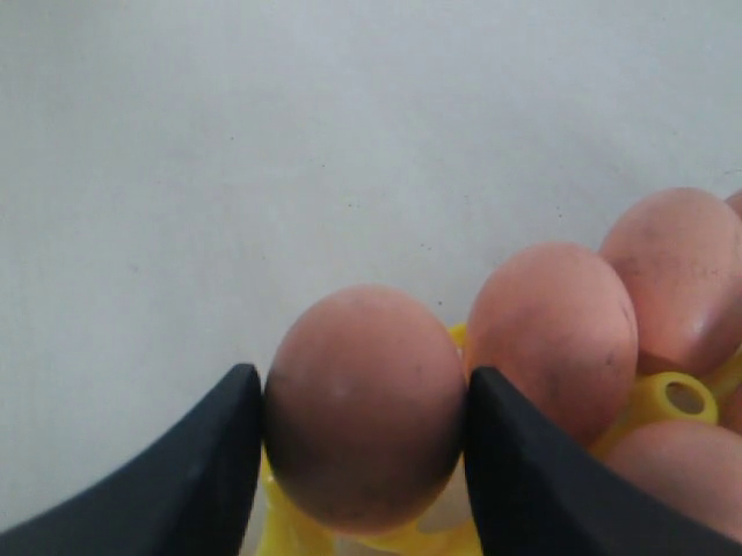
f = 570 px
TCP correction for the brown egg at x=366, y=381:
right 0.000 m, up 0.016 m
